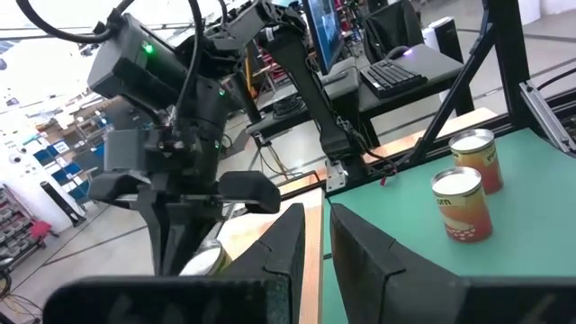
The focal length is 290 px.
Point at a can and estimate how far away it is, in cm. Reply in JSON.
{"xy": [456, 184], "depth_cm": 42.4}
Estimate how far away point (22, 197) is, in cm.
477.9
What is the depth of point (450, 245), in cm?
45.4
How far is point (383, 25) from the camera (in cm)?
305.2
